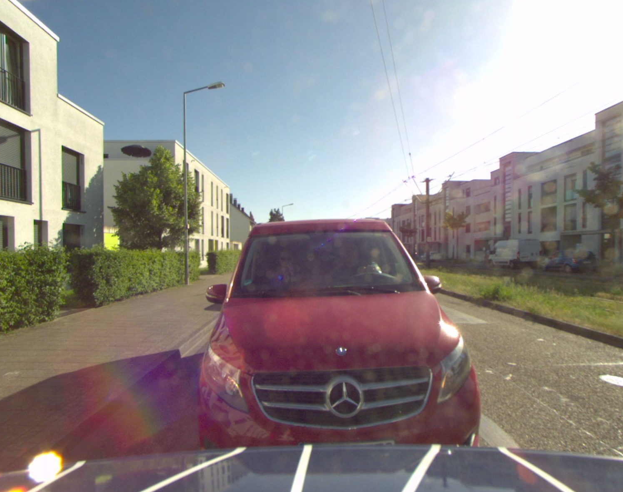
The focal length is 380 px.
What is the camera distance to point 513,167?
45.7 meters

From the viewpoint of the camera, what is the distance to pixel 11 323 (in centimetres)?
671

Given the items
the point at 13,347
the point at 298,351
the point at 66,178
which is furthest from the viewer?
the point at 66,178

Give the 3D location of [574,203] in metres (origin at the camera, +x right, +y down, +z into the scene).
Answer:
(24.53, -3.87, 35.72)

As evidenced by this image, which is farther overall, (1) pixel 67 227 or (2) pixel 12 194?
(1) pixel 67 227

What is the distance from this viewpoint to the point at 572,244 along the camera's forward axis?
3240 cm

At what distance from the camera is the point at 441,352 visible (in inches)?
95.0

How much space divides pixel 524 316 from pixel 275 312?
7.19m

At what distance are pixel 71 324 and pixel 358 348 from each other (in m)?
7.98

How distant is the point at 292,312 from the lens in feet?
9.37

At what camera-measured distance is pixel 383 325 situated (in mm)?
2658

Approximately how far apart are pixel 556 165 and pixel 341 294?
42.6 m

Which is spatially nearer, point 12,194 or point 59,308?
point 59,308

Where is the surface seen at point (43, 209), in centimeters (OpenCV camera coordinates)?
(-908, -122, 1279)

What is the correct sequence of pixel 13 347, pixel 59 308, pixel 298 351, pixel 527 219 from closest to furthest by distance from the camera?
pixel 298 351, pixel 13 347, pixel 59 308, pixel 527 219

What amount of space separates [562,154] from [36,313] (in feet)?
153

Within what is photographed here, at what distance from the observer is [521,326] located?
7634mm

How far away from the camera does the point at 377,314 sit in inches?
111

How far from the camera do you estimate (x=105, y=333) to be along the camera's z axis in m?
7.29

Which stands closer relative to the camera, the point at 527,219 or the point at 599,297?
the point at 599,297

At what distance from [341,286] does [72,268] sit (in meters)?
8.27

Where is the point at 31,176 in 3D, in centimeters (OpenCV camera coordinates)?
(-907, -222, 1223)

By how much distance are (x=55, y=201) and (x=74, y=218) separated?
1.23m
